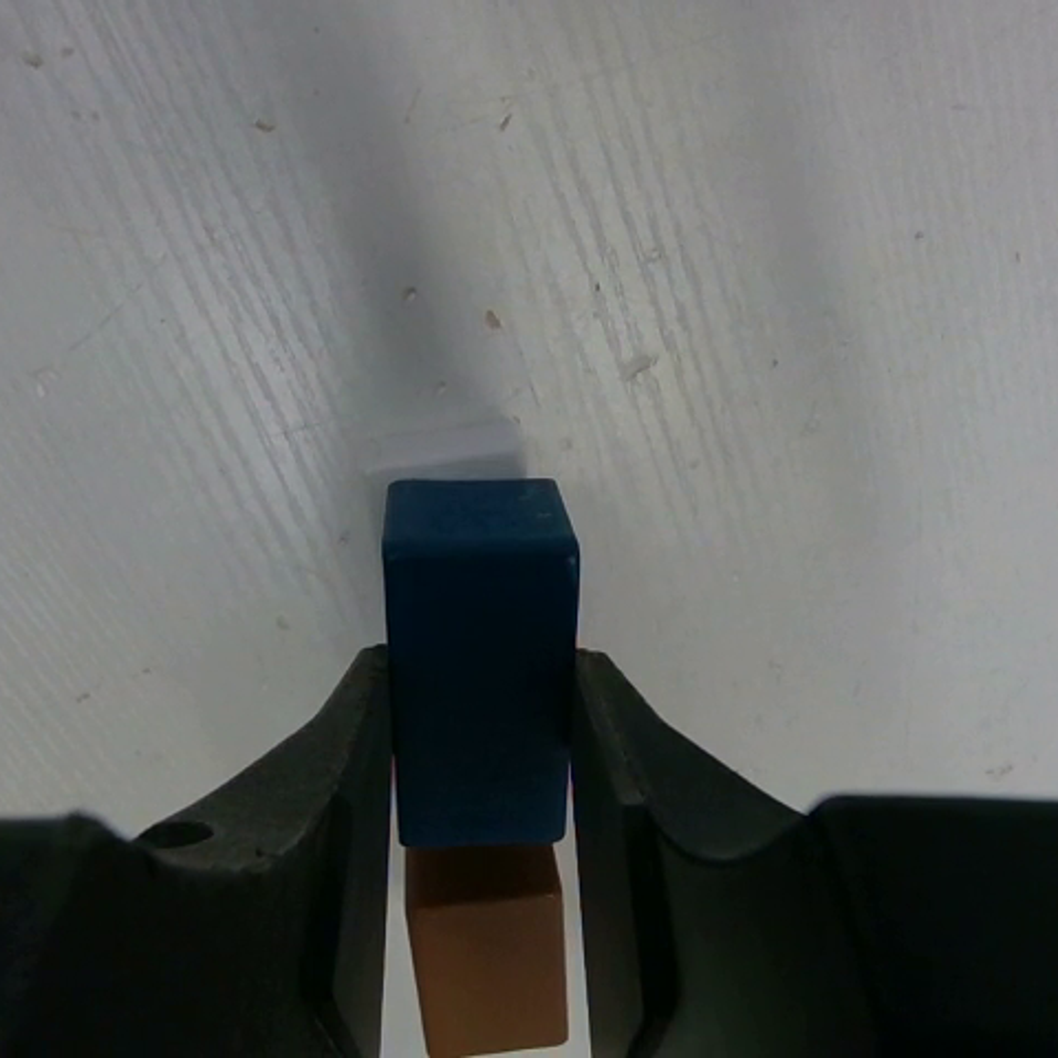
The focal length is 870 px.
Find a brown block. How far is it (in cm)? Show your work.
Pixel: (483, 970)
Opposite edges: (412, 954), (562, 947)
Apparent size = sqrt((562 - 412)**2 + (954 - 947)**2) = 150 px
Actual size ~ 2.8 cm
Distance = focal length * actual size / apparent size = 870 * 2.8 / 150 = 16.2 cm
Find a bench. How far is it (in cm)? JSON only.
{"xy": [111, 331], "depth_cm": 15.2}
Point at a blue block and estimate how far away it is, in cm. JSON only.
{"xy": [479, 640], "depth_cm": 13.3}
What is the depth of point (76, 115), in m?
0.137
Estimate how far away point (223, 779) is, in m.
0.194
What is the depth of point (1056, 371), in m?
0.168
